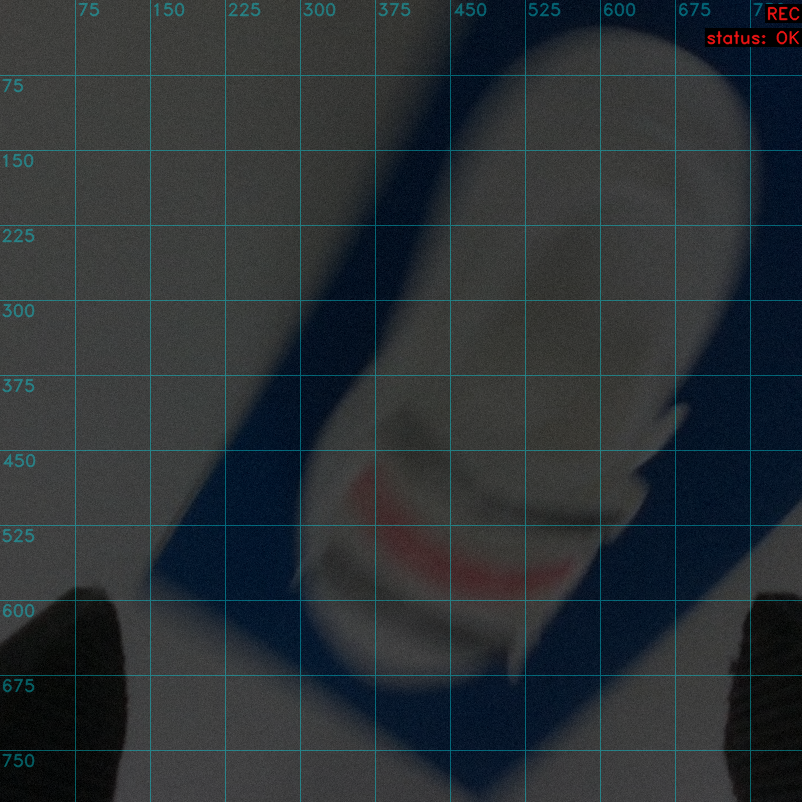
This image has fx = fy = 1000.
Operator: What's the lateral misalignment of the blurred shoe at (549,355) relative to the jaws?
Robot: 2.8 cm right to line up with the blurred shoe at (549,355).
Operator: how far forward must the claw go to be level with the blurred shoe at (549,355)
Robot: Looks like 7.8 cm.
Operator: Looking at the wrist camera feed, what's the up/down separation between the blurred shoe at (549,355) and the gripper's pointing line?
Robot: About 1.6 cm up.
